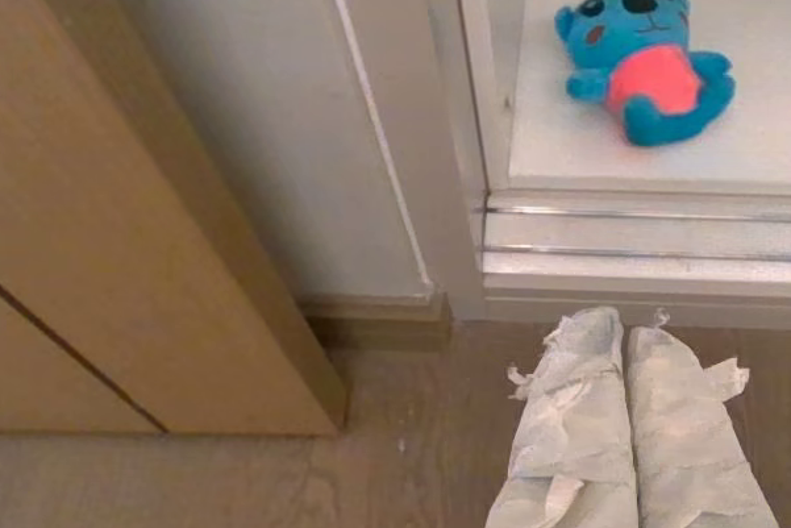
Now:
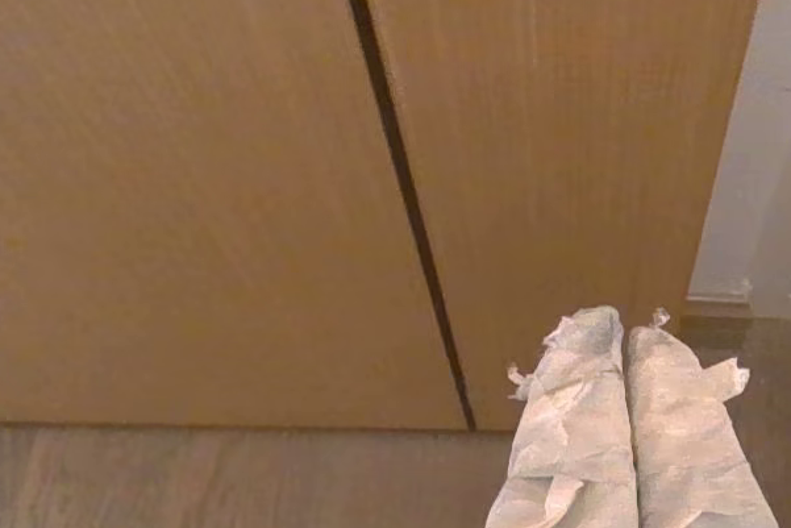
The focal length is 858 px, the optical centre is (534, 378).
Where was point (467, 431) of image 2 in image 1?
[161, 434]
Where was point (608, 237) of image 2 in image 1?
[119, 245]
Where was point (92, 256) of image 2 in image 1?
out of view
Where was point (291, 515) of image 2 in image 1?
out of view
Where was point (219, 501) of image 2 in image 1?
out of view
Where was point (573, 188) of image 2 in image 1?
[45, 198]
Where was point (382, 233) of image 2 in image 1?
out of view
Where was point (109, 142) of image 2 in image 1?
out of view
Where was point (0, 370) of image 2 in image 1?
out of view
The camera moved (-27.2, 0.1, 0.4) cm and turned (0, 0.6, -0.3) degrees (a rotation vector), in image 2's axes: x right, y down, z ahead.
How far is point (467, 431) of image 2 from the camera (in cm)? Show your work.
Match in image 1: (161, 434)
Lens distortion: small
Without the rotation = (161, 434) rotated by (0, -0.6, 0.3) degrees = (150, 432)
Disparity in x = 150 - 467 = -317 px
Pixels from centre = 150 - 534 = -384 px
Depth = (focal length * move right - pixels from centre * move ahead) / disparity = (858 * (-27.2) - (-384) * 0.4) / (-317) = (-23337.6 - (-153.6)) / (-317) = -23184 / (-317) = 73.1 cm
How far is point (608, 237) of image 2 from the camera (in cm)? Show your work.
Match in image 1: (119, 245)
Lens distortion: small
Without the rotation = (119, 245) rotated by (0, -0.6, 0.3) degrees = (109, 242)
Disparity in x = 109 - 608 = -499 px
Pixels from centre = 109 - 534 = -425 px
Depth = (focal length * move right - pixels from centre * move ahead) / disparity = (858 * (-27.2) - (-425) * 0.4) / (-499) = (-23337.6 - (-170)) / (-499) = -23167.6 / (-499) = 46.4 cm
